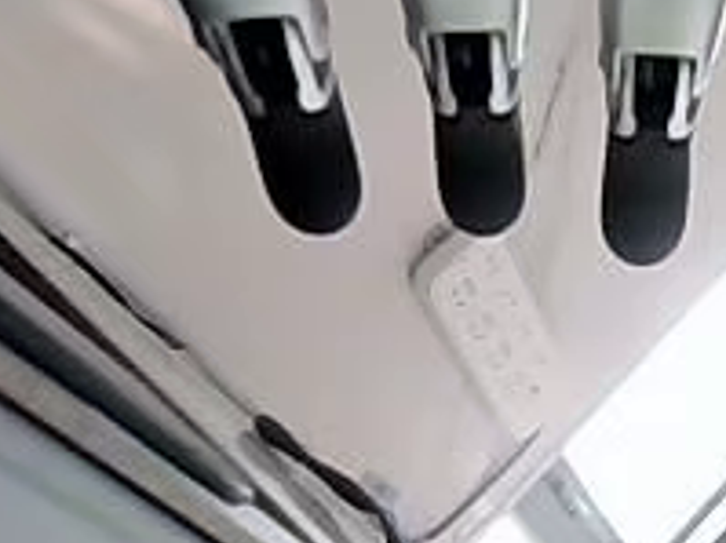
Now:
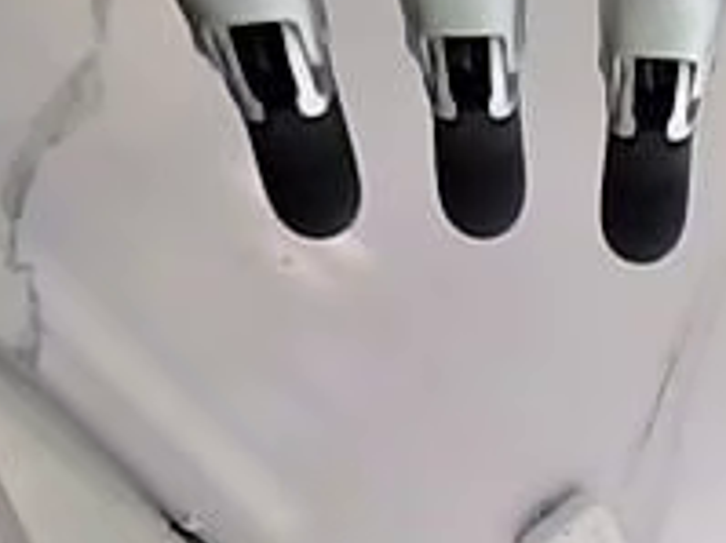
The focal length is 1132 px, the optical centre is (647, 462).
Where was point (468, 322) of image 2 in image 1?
[350, 23]
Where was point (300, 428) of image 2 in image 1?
[180, 136]
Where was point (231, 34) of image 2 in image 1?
on the gripper
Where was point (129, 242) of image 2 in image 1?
out of view
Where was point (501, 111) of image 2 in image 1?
on the gripper
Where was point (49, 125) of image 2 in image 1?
out of view
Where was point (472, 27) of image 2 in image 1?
on the gripper
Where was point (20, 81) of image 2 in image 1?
out of view
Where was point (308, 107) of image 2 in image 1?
on the gripper
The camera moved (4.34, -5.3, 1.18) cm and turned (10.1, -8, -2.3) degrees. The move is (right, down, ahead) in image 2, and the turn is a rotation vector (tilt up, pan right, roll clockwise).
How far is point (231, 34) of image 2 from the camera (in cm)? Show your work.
Same point in image 1: it moves with the camera, so can't triangulate
Depth by eye: about 13.3 cm
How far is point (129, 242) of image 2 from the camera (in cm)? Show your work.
Same point in image 1: out of view, so can't triangulate
Depth by eye: about 57.5 cm
